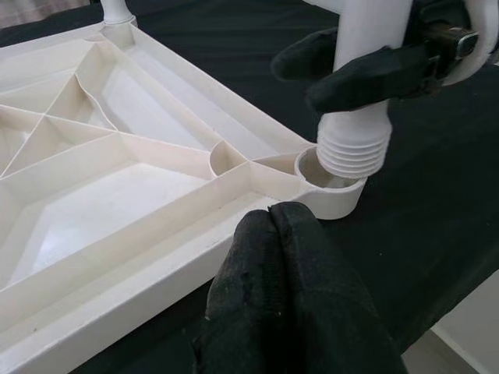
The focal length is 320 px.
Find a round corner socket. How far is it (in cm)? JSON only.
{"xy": [331, 199], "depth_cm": 21.7}
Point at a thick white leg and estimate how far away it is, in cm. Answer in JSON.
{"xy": [117, 13], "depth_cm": 45.2}
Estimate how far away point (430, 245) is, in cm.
22.2
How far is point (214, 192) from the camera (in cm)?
21.5
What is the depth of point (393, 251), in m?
0.218
